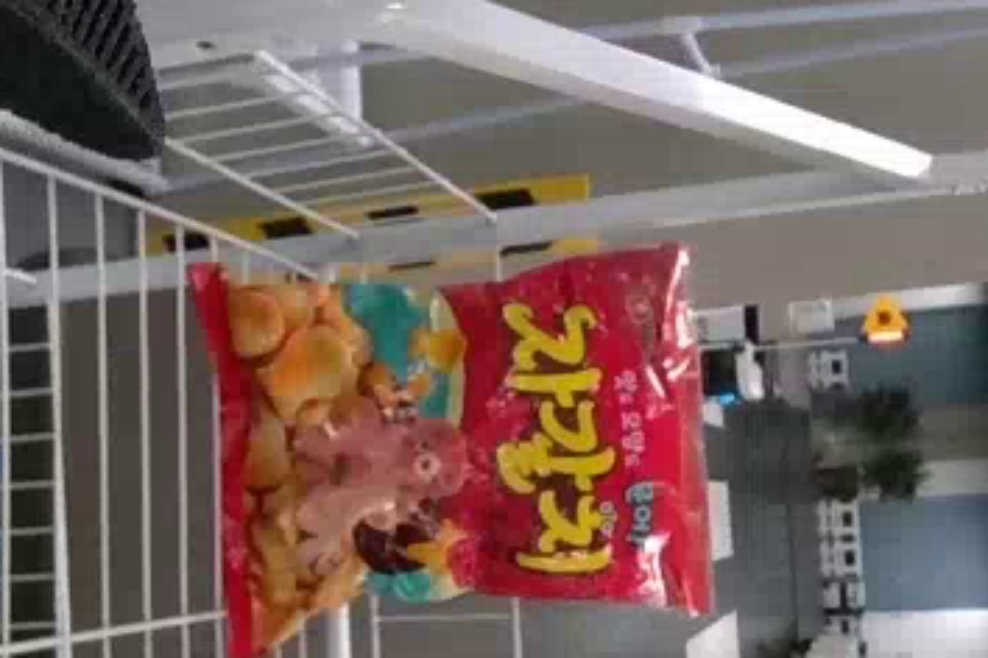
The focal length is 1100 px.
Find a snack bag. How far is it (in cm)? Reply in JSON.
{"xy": [495, 436], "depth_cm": 47.3}
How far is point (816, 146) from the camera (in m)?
0.443
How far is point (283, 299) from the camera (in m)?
0.484
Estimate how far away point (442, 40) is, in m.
0.324
